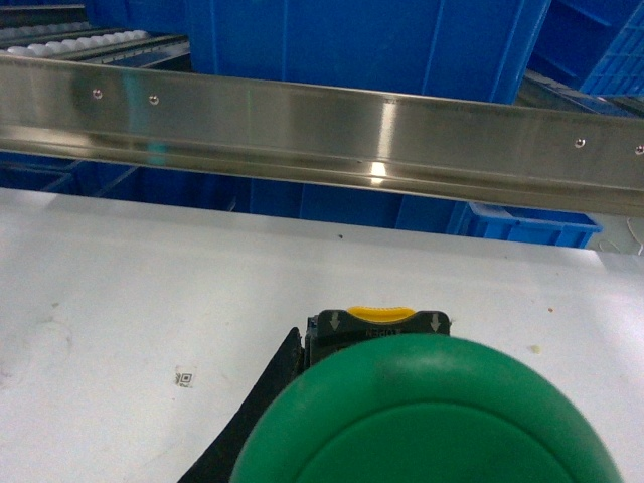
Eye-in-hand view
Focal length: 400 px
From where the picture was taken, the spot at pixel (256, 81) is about 362 mm away.
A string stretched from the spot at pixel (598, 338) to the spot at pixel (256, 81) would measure 412 mm.
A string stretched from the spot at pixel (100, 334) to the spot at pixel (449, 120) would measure 367 mm.
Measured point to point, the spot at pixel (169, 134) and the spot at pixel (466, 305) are 347 mm apart.
